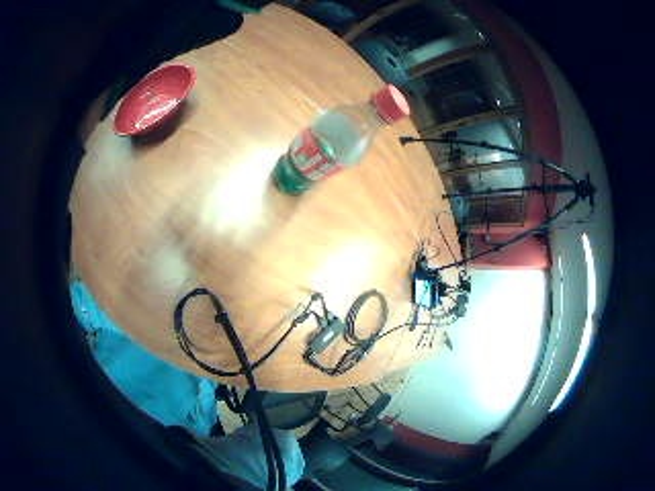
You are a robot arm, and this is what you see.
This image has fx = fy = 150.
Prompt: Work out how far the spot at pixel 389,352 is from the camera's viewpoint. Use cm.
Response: 47.3cm.

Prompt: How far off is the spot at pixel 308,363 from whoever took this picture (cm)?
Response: 26.9cm.

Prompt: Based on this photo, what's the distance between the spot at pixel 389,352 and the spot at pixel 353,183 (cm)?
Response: 60.7cm.

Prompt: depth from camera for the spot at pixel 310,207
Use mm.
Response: 292mm.

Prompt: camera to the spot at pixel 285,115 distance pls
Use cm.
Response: 25.7cm.

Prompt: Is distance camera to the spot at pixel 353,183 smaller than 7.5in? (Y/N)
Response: N.

